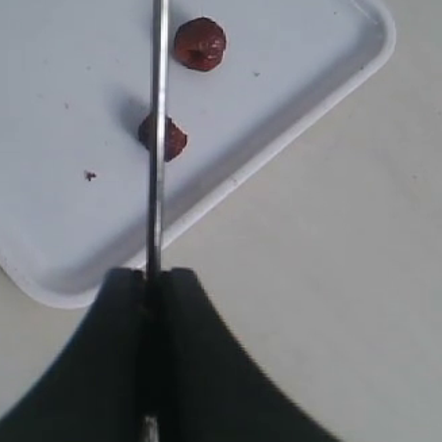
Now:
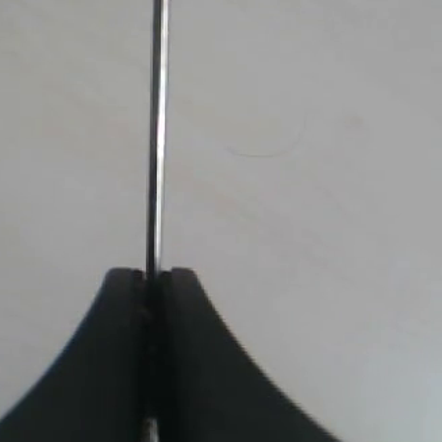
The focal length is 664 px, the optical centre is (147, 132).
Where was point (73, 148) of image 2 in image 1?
out of view
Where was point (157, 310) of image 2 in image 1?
on the gripper
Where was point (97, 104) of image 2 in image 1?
out of view
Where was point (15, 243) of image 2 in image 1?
out of view
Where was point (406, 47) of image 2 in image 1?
out of view
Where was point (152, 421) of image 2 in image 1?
on the gripper
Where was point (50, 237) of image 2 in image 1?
out of view
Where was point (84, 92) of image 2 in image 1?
out of view
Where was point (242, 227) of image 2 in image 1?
out of view
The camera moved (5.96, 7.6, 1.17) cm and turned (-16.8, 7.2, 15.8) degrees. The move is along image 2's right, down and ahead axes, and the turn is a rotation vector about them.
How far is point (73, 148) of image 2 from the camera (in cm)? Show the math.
Same point in image 1: out of view, so can't triangulate
Estimated depth ~ 32.0 cm
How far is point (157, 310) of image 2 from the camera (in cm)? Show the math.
Same point in image 1: it moves with the camera, so can't triangulate
Estimated depth ~ 10.3 cm
